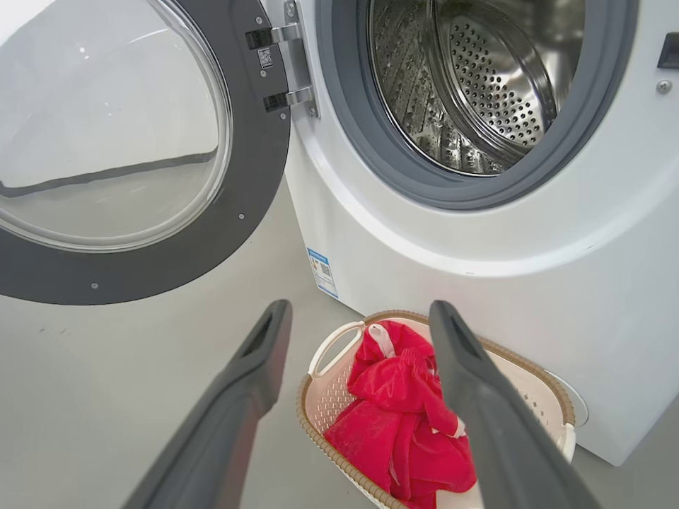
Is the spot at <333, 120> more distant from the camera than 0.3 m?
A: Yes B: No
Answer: A
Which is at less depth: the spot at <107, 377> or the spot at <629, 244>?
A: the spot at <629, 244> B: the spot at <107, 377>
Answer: A
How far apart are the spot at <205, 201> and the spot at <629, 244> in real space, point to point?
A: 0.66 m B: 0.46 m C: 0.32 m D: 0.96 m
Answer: B
